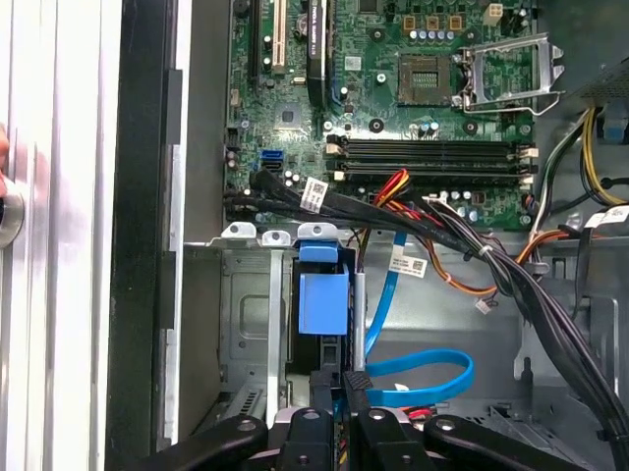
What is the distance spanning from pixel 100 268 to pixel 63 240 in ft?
0.14

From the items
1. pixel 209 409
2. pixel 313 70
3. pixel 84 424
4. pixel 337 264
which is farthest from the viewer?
pixel 84 424

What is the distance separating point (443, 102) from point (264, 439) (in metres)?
0.29

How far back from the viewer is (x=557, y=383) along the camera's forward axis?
258 millimetres

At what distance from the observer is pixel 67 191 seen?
33.6 centimetres

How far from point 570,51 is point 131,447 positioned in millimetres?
356

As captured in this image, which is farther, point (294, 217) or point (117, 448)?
point (294, 217)

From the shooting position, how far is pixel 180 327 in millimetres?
161

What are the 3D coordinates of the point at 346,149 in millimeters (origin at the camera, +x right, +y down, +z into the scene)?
(26, -70, 302)

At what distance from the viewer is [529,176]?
0.942ft

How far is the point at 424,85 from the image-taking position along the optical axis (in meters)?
0.31

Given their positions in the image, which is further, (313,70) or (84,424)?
(84,424)

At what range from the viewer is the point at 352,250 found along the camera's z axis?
0.18 m

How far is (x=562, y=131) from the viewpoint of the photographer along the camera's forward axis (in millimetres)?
314

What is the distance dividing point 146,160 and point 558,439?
1.039ft

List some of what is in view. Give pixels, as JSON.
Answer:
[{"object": "flat blue disk wire", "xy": [425, 396]}]

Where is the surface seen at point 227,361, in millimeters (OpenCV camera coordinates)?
(-70, 101, 321)

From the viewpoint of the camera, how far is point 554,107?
29.6 centimetres
